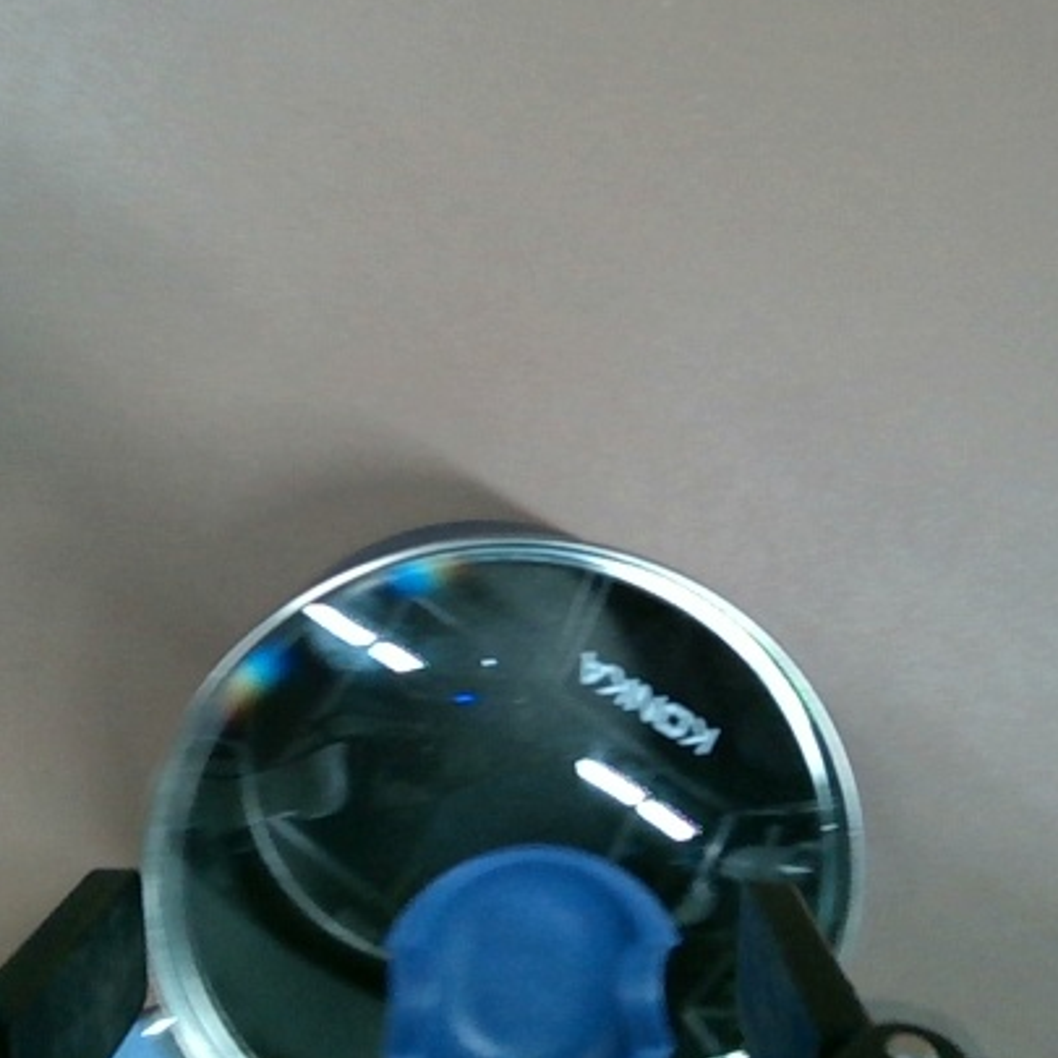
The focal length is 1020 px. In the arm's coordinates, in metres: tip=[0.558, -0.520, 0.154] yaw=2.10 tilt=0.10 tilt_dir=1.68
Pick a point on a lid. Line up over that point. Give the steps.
Lid: pixel (479, 693)
Going straight down, the gripper lands at: (439, 871)
Offset right in the picture ≈ 0.011 m
Offset up in the picture ≈ 0.020 m
Picture right, in the arm's axes = (cos(yaw), sin(yaw)) = (cos(2.10), sin(2.10)) = (-0.505, 0.863)
Picture up, in the arm's axes = (-sin(yaw), cos(yaw)) = (-0.863, -0.505)
Move = offset right × picture right + offset up × picture up = 0.011 × (-0.505, 0.863) + 0.020 × (-0.863, -0.505) = (-0.023, -0.001) m
Goal = tip + move = (0.558, -0.520) + (-0.023, -0.001) = (0.535, -0.521) m
Distance to move = √((-0.023)² + (-0.001)²) = 0.023 m
Lined up before the move (within 0.02 m)? 0.023 ≥ 0.02, so no
